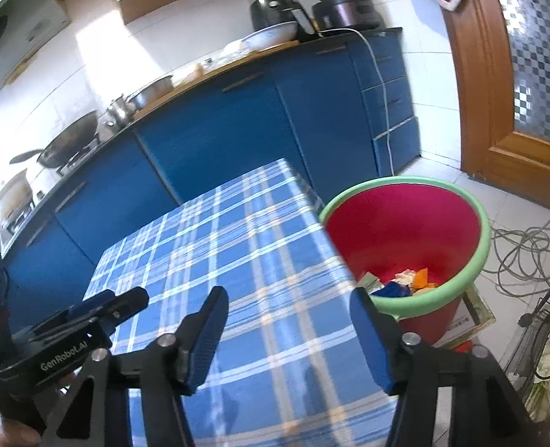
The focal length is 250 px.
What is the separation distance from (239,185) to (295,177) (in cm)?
13.1

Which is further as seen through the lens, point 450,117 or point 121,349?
point 450,117

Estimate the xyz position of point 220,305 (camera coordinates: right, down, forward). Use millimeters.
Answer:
(-25, 36, 104)

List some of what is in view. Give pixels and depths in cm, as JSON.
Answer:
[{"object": "red bucket", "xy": [403, 239], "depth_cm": 43.0}]

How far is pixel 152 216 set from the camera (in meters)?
0.730

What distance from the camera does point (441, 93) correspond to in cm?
88.3

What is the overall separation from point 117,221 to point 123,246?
0.597 feet

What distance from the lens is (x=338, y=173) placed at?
3.346 feet

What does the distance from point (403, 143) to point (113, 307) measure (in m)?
1.364

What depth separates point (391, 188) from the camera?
38.3 centimetres

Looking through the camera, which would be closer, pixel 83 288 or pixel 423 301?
pixel 423 301

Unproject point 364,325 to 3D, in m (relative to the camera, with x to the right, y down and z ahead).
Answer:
(0.036, 0.041, 0.090)

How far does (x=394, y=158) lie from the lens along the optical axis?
1.145 metres

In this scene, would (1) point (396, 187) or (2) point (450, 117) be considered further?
(2) point (450, 117)

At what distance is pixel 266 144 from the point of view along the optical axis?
2.681ft

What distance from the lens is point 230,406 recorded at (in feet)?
0.585

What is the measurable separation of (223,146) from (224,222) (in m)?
0.417

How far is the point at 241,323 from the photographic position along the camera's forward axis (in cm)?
24.8
